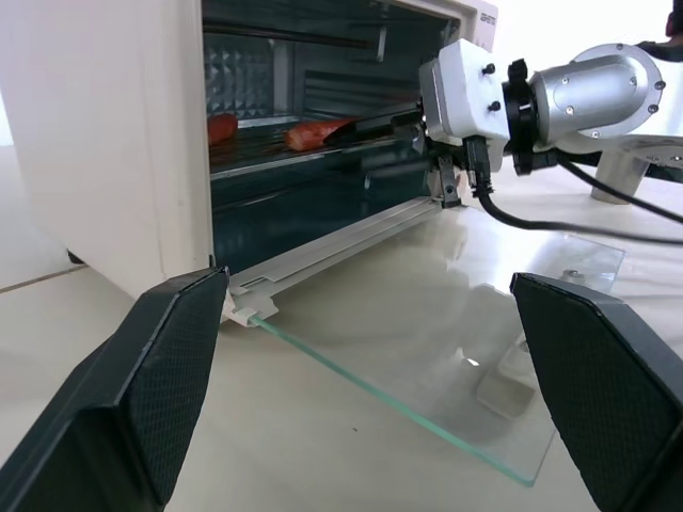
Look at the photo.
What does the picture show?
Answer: A robot arm reaches its dark gripper into an open white toaster oven holding reddish, sausage-like items on a rack, with the oven's glass door lowered over a pale surface and the camera's own two dark gripper fingers in the foreground.
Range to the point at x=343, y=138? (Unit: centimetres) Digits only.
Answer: 34.2
